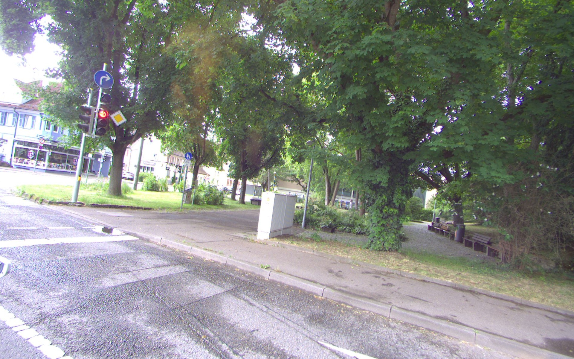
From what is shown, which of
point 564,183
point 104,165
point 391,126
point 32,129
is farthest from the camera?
point 104,165

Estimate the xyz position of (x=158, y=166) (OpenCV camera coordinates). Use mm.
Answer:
(-25725, -4046, 58398)

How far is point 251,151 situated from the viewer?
27.2 metres

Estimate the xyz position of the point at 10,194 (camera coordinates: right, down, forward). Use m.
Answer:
(-11.01, 0.25, 11.71)

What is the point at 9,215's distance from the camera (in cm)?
739

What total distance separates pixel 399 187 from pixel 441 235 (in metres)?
15.7

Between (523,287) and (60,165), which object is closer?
(523,287)

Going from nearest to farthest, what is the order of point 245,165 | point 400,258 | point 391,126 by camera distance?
point 391,126, point 400,258, point 245,165

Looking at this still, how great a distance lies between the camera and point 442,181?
95.7ft

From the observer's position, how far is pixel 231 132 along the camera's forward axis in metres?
21.9

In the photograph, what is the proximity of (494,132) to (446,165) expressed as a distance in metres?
1.87

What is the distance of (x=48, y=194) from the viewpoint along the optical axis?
12.3m

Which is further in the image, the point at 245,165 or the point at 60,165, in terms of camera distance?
the point at 60,165

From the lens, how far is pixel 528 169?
26.4ft

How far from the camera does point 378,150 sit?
309 inches

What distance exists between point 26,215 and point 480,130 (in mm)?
11283

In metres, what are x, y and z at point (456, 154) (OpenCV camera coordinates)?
(4.06, -0.77, 7.13)

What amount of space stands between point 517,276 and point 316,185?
38.8 metres

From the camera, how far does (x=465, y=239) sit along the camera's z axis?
18134mm

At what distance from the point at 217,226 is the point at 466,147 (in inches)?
324

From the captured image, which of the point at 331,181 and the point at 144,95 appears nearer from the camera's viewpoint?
the point at 144,95

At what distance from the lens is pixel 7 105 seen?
36839mm

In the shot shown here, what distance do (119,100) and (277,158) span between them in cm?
1591
